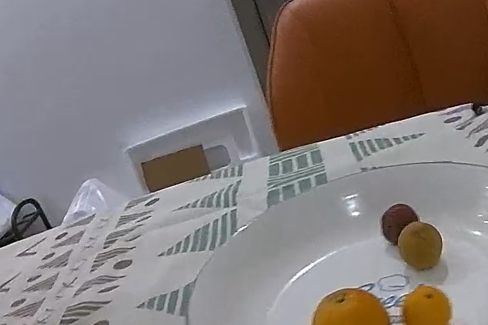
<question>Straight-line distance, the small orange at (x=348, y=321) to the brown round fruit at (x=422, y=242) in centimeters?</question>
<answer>7.6 cm</answer>
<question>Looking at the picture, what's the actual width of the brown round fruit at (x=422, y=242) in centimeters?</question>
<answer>2.6 cm</answer>
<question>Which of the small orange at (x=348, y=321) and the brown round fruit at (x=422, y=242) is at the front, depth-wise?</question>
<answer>The small orange</answer>
